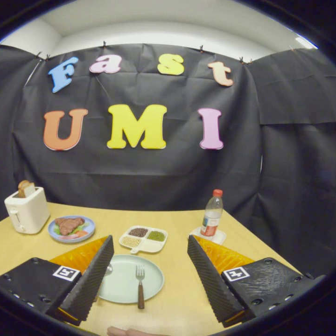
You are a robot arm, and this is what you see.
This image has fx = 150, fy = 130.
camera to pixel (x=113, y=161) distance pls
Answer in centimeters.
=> 85cm from the camera.
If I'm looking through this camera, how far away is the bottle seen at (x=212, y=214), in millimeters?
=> Its depth is about 475mm.
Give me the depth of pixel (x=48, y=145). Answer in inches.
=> 28in.
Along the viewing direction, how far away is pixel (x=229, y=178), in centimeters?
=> 98cm or so.
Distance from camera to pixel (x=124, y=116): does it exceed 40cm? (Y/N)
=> Y
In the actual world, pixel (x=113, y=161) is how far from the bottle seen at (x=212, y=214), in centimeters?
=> About 64cm, straight-line.
